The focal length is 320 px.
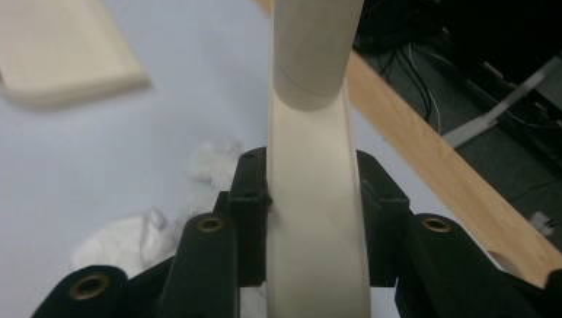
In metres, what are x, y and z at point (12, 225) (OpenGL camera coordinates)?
(-0.152, -0.037, -0.174)

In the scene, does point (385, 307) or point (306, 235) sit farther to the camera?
point (385, 307)

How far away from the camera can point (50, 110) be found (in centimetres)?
22.1

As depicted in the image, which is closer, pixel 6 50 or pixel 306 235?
pixel 306 235

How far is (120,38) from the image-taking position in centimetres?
27.4

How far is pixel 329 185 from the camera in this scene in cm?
8.9

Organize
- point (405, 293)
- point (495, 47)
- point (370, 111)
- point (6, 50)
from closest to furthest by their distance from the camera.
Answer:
point (405, 293) → point (6, 50) → point (370, 111) → point (495, 47)

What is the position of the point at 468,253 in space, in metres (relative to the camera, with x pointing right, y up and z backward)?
(0.037, -0.019, -0.063)

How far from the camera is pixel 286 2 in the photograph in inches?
3.06

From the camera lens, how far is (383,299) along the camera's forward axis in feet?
0.698

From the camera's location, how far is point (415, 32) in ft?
5.519

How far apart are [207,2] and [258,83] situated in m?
0.132

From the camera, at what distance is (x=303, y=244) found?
0.080 meters

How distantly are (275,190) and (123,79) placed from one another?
0.690 ft

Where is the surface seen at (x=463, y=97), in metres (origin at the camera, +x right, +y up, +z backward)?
(0.912, 0.309, -1.595)

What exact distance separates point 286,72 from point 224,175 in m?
0.148

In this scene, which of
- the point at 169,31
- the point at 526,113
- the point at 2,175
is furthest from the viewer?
the point at 526,113

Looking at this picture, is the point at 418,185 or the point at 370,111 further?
the point at 370,111

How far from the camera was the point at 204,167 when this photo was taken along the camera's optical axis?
0.755ft

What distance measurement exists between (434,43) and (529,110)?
0.593m

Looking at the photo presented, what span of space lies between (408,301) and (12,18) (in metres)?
0.348

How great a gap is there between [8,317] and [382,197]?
18.8cm

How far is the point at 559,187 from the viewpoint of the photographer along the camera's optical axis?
1404 mm
